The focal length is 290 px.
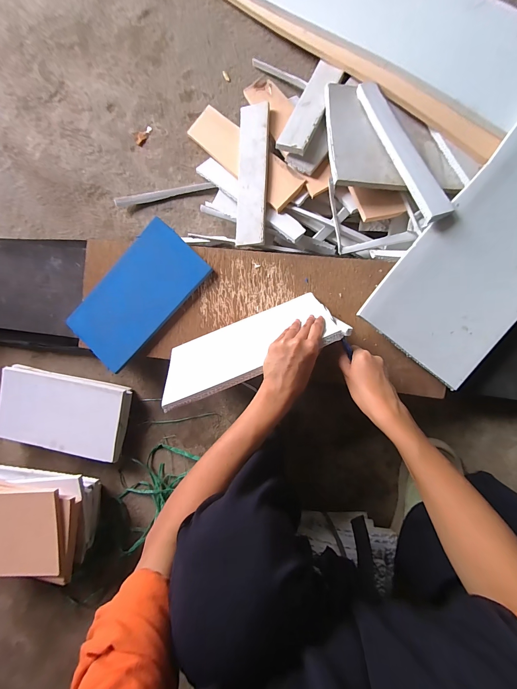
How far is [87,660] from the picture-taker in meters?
0.20

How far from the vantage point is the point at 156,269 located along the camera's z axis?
562 millimetres

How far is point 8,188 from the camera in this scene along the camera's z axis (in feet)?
2.22

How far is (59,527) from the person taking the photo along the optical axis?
532mm

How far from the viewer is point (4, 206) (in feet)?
2.22

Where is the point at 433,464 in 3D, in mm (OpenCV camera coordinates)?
(188, 129, 305)

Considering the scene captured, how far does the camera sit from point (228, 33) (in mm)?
608

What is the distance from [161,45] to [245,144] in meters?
0.33

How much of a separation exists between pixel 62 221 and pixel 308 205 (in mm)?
568

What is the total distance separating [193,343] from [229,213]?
27.1 cm

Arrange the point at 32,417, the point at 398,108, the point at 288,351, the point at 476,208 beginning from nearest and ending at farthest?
the point at 288,351, the point at 476,208, the point at 398,108, the point at 32,417

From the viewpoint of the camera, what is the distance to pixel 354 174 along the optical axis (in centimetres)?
47.3

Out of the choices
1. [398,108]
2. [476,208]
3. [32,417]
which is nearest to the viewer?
[476,208]

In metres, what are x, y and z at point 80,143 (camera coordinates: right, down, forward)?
(-0.409, -0.461, 0.655)

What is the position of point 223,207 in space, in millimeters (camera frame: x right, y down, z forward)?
(-72, -280, 583)

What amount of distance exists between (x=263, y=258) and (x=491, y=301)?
1.268 ft

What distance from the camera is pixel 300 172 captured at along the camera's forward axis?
0.53 metres

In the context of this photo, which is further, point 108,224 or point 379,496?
point 108,224

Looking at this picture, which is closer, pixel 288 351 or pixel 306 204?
pixel 288 351

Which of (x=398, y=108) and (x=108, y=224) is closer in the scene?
(x=398, y=108)

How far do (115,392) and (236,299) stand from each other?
320mm

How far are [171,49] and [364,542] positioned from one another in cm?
103.1

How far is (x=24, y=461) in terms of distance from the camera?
2.190ft
